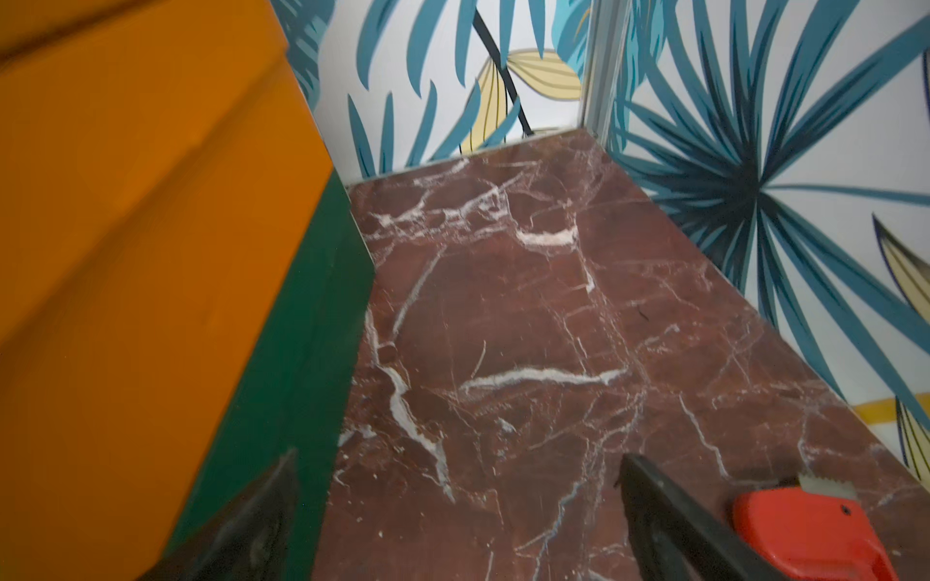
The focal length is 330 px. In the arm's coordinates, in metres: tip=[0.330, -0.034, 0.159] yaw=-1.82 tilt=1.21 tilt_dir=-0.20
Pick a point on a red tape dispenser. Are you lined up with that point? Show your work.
Red tape dispenser: pixel (805, 527)
Going straight down, the gripper lands at: (489, 545)
Error right in the image ≈ 0.168 m
Error up in the image ≈ 0.002 m
Image right, in the arm's axes = (cos(yaw), sin(yaw)) = (cos(-1.82), sin(-1.82)) = (-0.247, -0.969)
Image up, in the arm's axes = (-sin(yaw), cos(yaw)) = (0.969, -0.247)
Move = error right · image right + error up · image up = 0.168 · (-0.247, -0.969) + 0.002 · (0.969, -0.247) = (-0.040, -0.163) m
New position = tip + move = (0.330, -0.034) + (-0.040, -0.163) = (0.290, -0.197) m
Length of the move = √((-0.040)² + (-0.163)²) = 0.168 m
Lined up (within 0.02 m)? 0.168 ≥ 0.02, so no
